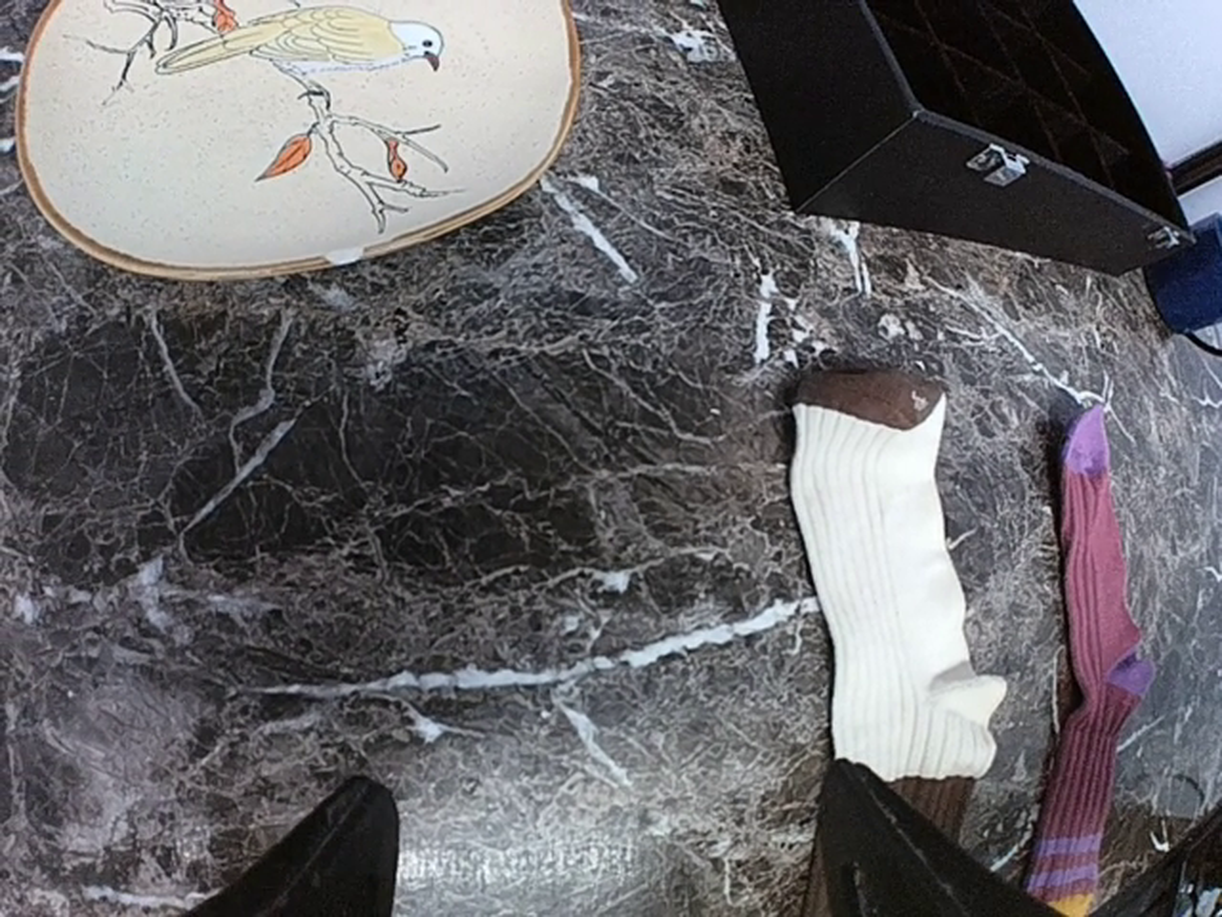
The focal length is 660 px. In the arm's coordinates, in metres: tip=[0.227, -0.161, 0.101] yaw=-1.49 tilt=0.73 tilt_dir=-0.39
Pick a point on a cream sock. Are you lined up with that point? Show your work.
Cream sock: at (913, 707)
Going straight down, the gripper lands at: (482, 712)
Gap right in the picture ≈ 0.164 m
Gap up in the picture ≈ -0.016 m
Picture right, in the arm's axes = (cos(yaw), sin(yaw)) = (cos(-1.49), sin(-1.49)) = (0.081, -0.997)
Picture up, in the arm's axes = (-sin(yaw), cos(yaw)) = (0.997, 0.081)
Move = gap right · picture right + gap up · picture up = 0.164 · (0.081, -0.997) + (-0.016) · (0.997, 0.081) = (-0.003, -0.165) m
New position = tip + move = (0.227, -0.161) + (-0.003, -0.165) = (0.224, -0.326) m
Distance to move = √((-0.003)² + (-0.165)²) = 0.165 m
Lined up (within 0.02 m)? 0.165 ≥ 0.02, so no
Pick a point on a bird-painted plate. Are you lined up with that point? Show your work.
Bird-painted plate: at (205, 138)
Going straight down, the gripper lands at: (482, 712)
Gap right in the picture ≈ -0.100 m
Gap up in the picture ≈ 0.170 m
Picture right, in the arm's axes = (cos(yaw), sin(yaw)) = (cos(-1.49), sin(-1.49)) = (0.081, -0.997)
Picture up, in the arm's axes = (-sin(yaw), cos(yaw)) = (0.997, 0.081)
Move = gap right · picture right + gap up · picture up = -0.100 · (0.081, -0.997) + 0.170 · (0.997, 0.081) = (0.161, 0.113) m
New position = tip + move = (0.227, -0.161) + (0.161, 0.113) = (0.388, -0.048) m
Distance to move = √(0.161² + 0.113²) = 0.197 m
Lined up (within 0.02 m)? 0.197 ≥ 0.02, so no
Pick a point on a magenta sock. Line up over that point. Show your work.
Magenta sock: at (1114, 679)
Going straight down, the gripper lands at: (482, 712)
Gap right in the picture ≈ 0.345 m
Gap up in the picture ≈ -0.035 m (measured parallel to the ground, though from here the point appears above the landing spot)
Picture right, in the arm's axes = (cos(yaw), sin(yaw)) = (cos(-1.49), sin(-1.49)) = (0.081, -0.997)
Picture up, in the arm's axes = (-sin(yaw), cos(yaw)) = (0.997, 0.081)
Move = gap right · picture right + gap up · picture up = 0.345 · (0.081, -0.997) + (-0.035) · (0.997, 0.081) = (-0.007, -0.347) m
New position = tip + move = (0.227, -0.161) + (-0.007, -0.347) = (0.220, -0.508) m
Distance to move = √((-0.007)² + (-0.347)²) = 0.347 m
Lined up to begin with (within 0.02 m)? 0.347 ≥ 0.02, so no
